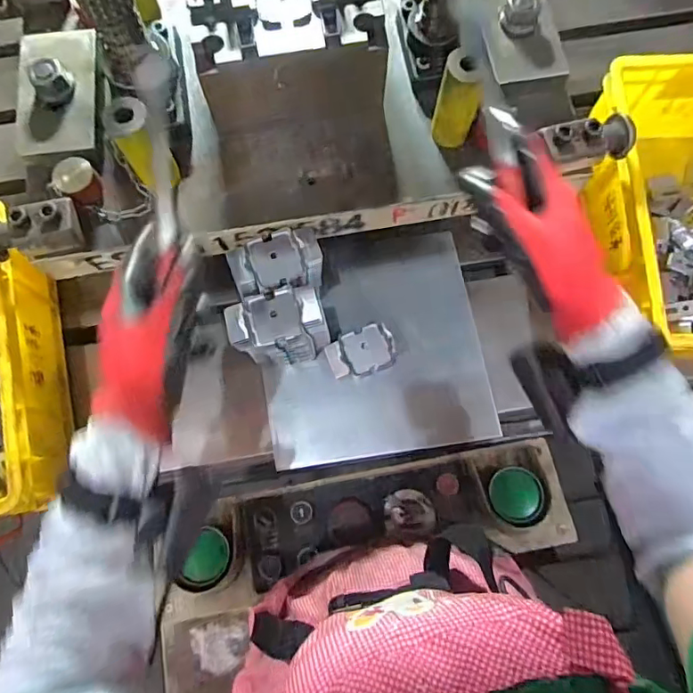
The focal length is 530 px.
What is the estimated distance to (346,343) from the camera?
617 millimetres

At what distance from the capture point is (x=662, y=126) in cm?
69.3

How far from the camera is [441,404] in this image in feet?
2.071

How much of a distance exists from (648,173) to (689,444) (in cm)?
54.2

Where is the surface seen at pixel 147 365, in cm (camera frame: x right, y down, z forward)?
(-13.1, 1.3, 34.6)

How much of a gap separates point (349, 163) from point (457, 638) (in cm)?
45.1

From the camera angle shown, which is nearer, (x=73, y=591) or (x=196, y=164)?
(x=73, y=591)

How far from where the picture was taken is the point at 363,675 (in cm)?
27.6

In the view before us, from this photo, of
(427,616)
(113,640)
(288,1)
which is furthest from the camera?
(288,1)

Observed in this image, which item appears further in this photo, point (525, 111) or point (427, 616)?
point (525, 111)

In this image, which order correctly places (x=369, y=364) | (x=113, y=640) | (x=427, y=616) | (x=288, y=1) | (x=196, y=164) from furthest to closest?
(x=369, y=364), (x=196, y=164), (x=288, y=1), (x=113, y=640), (x=427, y=616)

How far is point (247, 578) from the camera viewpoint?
700 millimetres

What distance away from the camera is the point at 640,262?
553 millimetres

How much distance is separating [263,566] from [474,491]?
0.300 meters

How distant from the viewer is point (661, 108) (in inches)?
26.09

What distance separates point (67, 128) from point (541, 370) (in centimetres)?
52.2

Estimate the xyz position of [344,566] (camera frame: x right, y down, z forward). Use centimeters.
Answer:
(-0.2, 22.5, 53.7)

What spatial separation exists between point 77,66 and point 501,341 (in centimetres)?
58.0

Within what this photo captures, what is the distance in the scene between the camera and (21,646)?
1.078 ft

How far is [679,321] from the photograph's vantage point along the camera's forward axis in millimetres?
558

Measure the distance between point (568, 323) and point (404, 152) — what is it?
0.901ft

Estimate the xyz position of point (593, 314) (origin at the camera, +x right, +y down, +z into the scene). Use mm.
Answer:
(179, -23, 380)
